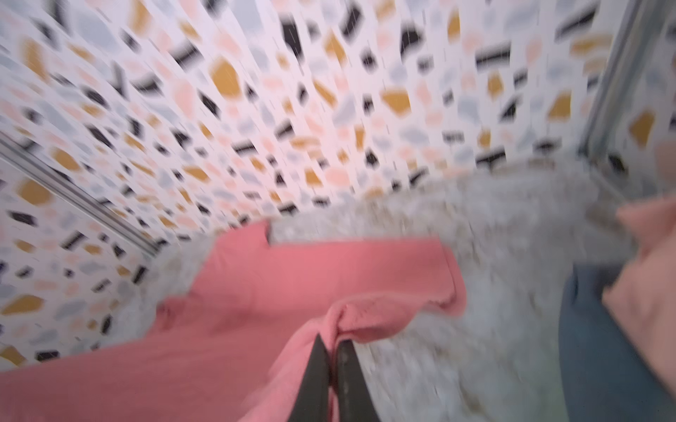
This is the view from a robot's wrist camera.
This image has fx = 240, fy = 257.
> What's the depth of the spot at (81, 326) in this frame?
62.8 cm
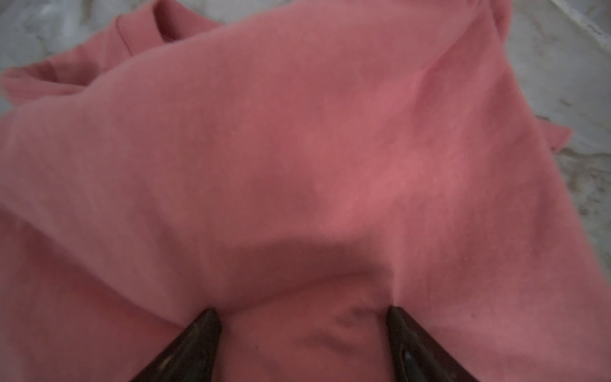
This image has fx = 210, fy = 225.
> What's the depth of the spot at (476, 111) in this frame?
9.3 cm
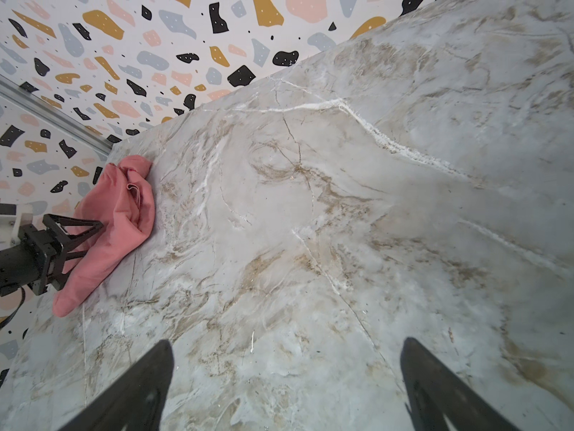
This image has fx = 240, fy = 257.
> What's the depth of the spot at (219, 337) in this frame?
27.3 cm
